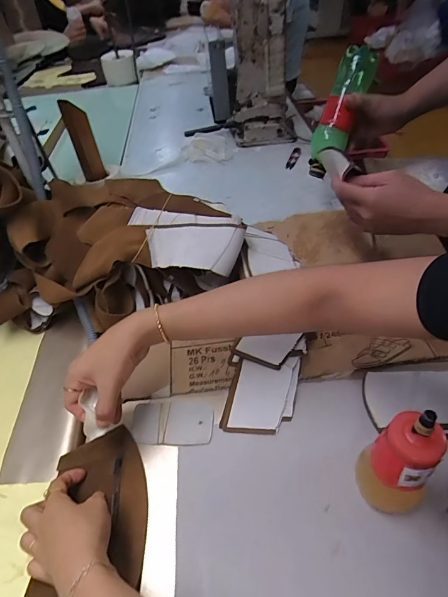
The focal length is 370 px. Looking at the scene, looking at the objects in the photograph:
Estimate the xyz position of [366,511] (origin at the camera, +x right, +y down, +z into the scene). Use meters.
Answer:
(0.148, 0.222, 0.385)

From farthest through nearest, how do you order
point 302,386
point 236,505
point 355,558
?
point 302,386, point 236,505, point 355,558

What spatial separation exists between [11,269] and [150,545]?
42.3 centimetres

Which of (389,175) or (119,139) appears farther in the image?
(119,139)

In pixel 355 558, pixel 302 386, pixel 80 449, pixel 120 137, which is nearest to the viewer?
pixel 355 558

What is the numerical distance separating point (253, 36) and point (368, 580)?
113.8cm

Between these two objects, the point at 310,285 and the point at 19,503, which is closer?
the point at 310,285

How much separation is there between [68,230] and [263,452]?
429 millimetres

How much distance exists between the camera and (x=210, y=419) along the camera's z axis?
469 mm

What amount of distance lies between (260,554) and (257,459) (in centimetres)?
9.3

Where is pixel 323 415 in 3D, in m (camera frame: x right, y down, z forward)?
(0.124, 0.147, 0.463)

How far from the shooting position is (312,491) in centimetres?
40.7

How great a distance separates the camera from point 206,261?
1.701 ft

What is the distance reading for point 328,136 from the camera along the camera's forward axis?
0.62 m

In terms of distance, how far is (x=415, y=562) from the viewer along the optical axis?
0.35m

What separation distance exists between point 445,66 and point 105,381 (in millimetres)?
725

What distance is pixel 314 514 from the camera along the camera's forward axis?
391 millimetres

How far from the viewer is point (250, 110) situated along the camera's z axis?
93.5 centimetres

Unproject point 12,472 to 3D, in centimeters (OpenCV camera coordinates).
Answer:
(-24.9, 20.6, 43.6)

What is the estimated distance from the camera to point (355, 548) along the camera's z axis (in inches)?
14.36

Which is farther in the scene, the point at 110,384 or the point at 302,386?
the point at 302,386

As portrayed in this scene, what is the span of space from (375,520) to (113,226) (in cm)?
49.0

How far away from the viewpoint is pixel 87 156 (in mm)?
789
